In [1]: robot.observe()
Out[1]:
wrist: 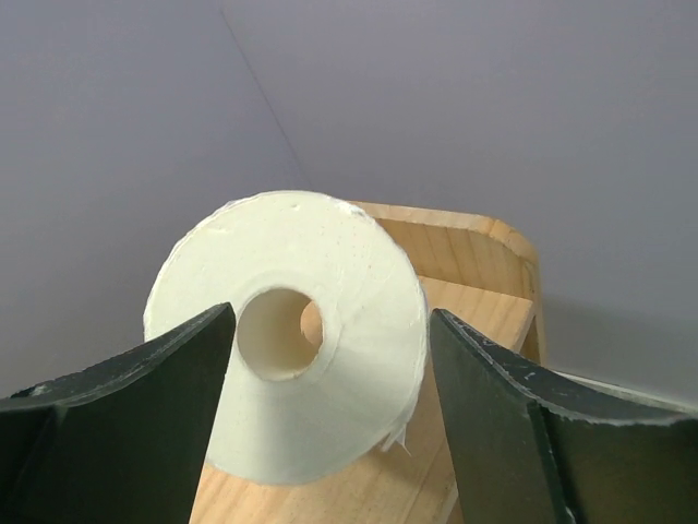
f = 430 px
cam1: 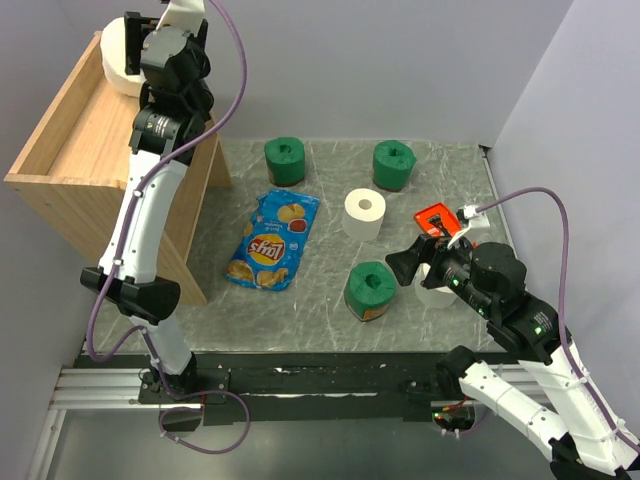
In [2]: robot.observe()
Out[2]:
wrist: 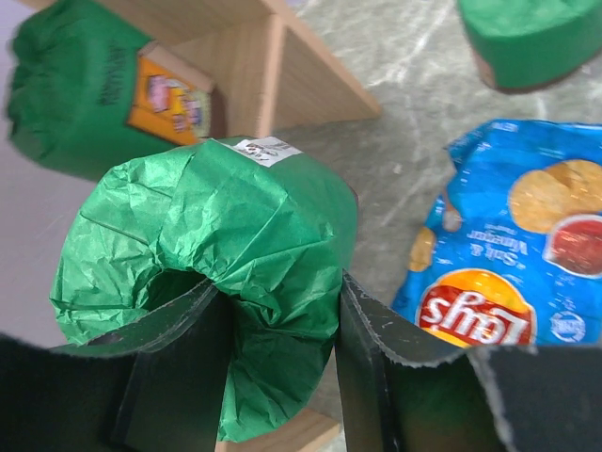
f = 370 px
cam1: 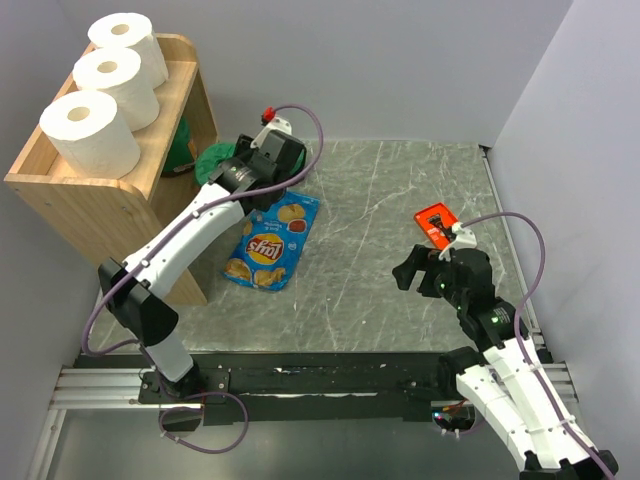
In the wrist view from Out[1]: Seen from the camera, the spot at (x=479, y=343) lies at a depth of 107 mm.
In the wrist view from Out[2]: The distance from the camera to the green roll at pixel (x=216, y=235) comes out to 108 mm.
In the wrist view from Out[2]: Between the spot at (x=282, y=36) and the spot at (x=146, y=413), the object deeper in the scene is the spot at (x=282, y=36).
